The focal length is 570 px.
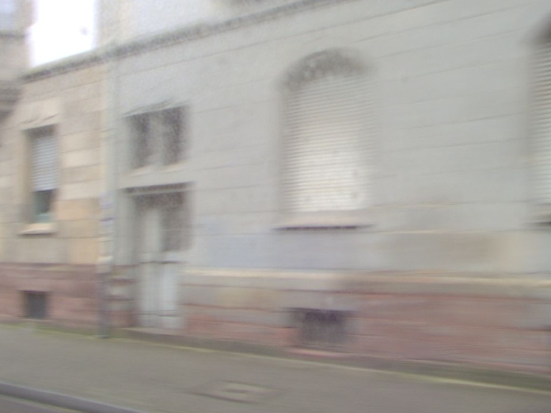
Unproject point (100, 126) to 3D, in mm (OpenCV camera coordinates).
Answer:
(-3012, -1311, 10119)

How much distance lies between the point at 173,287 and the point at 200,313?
110cm

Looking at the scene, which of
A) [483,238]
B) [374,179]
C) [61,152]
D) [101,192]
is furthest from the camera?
[61,152]

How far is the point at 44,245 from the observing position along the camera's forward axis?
10.8 m

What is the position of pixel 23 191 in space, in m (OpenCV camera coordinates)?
(-4.87, -0.25, 11.35)

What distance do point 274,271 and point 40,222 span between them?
581 cm

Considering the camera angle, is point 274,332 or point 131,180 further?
point 131,180

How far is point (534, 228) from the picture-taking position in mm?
5871

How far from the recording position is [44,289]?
35.0ft

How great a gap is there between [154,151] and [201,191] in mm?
1526

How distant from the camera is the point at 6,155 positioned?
1173 centimetres

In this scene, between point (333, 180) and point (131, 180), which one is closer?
point (333, 180)

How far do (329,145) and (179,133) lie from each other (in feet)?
9.68

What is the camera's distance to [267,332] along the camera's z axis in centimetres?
770

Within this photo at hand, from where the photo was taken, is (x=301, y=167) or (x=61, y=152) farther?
(x=61, y=152)

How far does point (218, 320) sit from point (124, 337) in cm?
206

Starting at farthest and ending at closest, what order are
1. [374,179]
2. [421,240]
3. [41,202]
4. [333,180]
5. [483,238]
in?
[41,202] > [333,180] > [374,179] > [421,240] > [483,238]

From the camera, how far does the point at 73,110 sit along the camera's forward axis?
414 inches

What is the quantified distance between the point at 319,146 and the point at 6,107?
7.11 meters

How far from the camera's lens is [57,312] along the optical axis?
34.0 feet

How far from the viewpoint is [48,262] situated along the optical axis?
1070cm

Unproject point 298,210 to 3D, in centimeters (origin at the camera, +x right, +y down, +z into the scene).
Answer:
(33, 6, 786)

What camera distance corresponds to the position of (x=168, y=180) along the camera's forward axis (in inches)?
357
